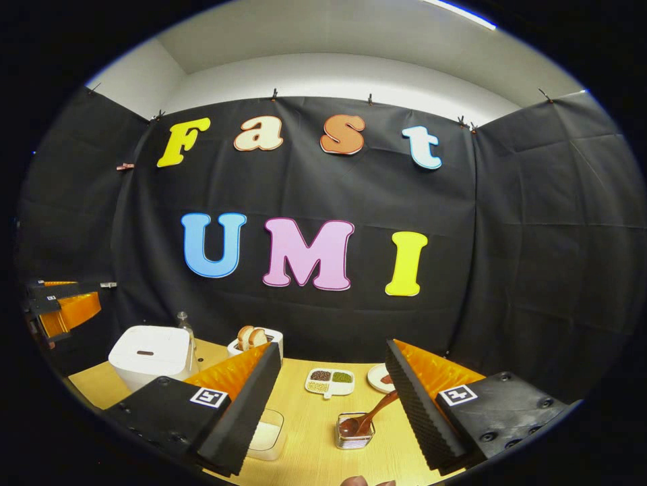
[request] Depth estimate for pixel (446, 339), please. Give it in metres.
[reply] Roughly 0.804 m.
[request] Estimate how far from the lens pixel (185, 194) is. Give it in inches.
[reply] Roughly 32.5 in.
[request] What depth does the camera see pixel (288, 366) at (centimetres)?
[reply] Roughly 66.2 cm.
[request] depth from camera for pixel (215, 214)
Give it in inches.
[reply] Roughly 33.0 in.
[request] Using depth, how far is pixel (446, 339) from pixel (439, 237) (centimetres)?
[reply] Roughly 55.2 cm.
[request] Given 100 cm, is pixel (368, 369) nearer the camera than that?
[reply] Yes.
